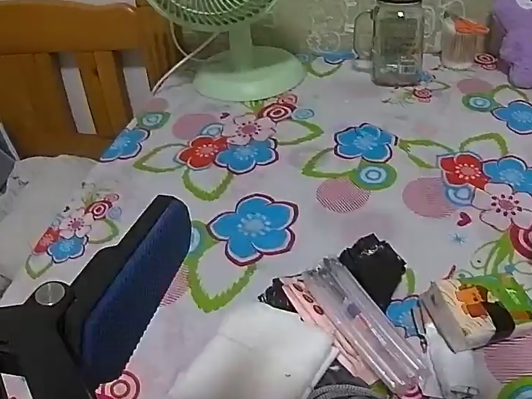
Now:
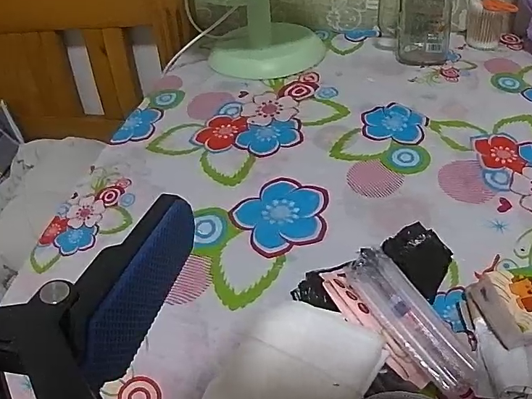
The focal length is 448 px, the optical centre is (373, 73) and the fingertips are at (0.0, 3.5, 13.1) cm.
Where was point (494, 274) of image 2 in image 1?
[444, 283]
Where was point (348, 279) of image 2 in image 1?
[306, 284]
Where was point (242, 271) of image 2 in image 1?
[216, 278]
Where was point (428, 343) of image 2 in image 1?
[377, 343]
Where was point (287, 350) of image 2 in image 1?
[248, 345]
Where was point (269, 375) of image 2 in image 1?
[231, 367]
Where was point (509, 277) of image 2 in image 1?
[457, 285]
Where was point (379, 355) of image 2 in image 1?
[329, 351]
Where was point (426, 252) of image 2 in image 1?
[379, 261]
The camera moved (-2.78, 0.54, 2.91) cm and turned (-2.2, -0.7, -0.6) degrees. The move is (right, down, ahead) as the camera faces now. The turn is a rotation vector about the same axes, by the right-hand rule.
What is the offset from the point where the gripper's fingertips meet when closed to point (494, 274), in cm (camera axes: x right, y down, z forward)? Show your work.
In image 1: (444, 283)
Lens distortion: too large to triangulate
Depth by eye ≈ 26.1 cm
Right of the camera ≈ 7.8 cm
Down from the camera ≈ 13.0 cm
Offset = (right, down, depth) - fingertips = (7.8, 13.0, 26.1) - (0.0, 3.5, 13.1) = (7.8, 9.5, 13.0) cm
Would closing now pinch that exact spot? no
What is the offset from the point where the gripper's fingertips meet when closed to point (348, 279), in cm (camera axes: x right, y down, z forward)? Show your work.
In image 1: (306, 284)
Lens distortion: too large to triangulate
Depth by eye ≈ 24.8 cm
Right of the camera ≈ -1.5 cm
Down from the camera ≈ 12.4 cm
Offset = (right, down, depth) - fingertips = (-1.5, 12.4, 24.8) - (0.0, 3.5, 13.1) = (-1.5, 8.9, 11.7) cm
Would closing now pinch that exact spot? no
